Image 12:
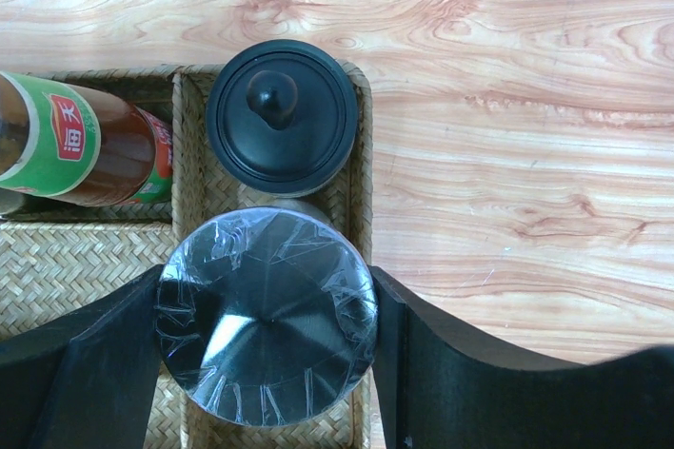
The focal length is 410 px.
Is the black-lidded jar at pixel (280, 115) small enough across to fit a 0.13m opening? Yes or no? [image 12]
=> yes
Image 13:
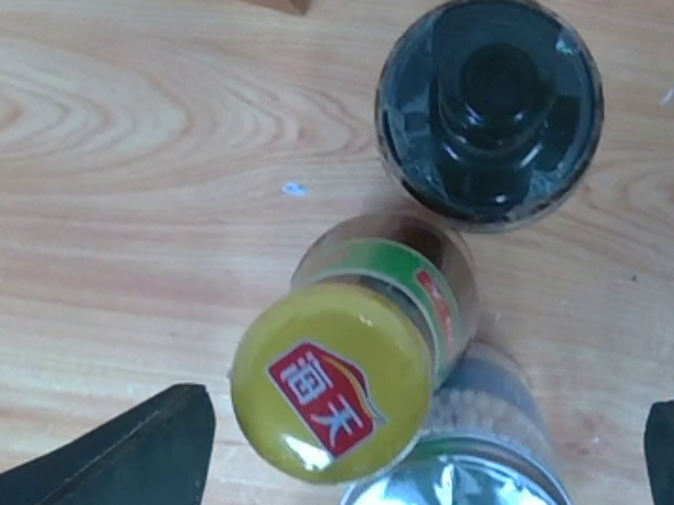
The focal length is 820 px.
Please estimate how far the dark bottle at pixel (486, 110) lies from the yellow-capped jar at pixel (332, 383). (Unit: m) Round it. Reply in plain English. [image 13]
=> The real-world distance between the dark bottle at pixel (486, 110) and the yellow-capped jar at pixel (332, 383) is approximately 0.09m.
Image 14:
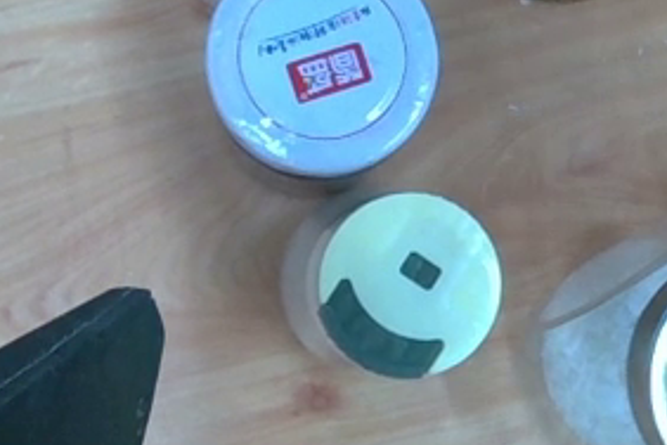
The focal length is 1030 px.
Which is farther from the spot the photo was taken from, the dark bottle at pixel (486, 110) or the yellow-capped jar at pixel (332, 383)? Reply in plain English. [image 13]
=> Given the dark bottle at pixel (486, 110) and the yellow-capped jar at pixel (332, 383), the farther one from the lens is the dark bottle.
